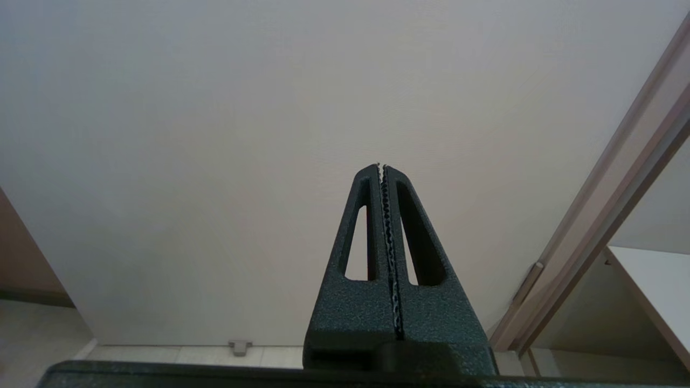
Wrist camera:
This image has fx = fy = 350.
1. What's the depth of point (x=73, y=318) in this frame, in cm? No need to be exact. Number only.
84
2. Which of the two, point (x=632, y=237) or point (x=61, y=345), is further from the camera?
point (x=61, y=345)
3. Estimate how far from the lens point (x=310, y=160) is. (Unit: cm) No need to be exact. Number only.
51
4. Who's closer to the camera, point (x=29, y=265) or point (x=353, y=160)?
point (x=353, y=160)
5. distance camera point (x=273, y=104)
(Unit: cm) No need to be exact. Number only.
46
